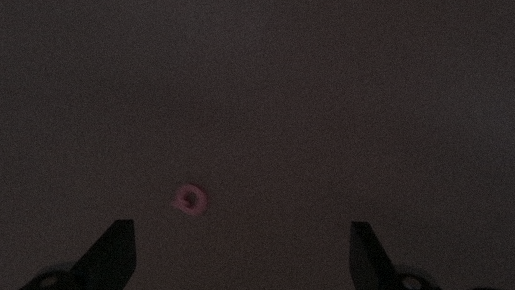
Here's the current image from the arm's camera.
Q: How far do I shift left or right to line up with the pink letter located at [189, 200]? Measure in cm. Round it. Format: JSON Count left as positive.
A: {"left_cm": 7}
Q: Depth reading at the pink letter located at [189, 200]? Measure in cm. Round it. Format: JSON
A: {"estimate_cm": 40}
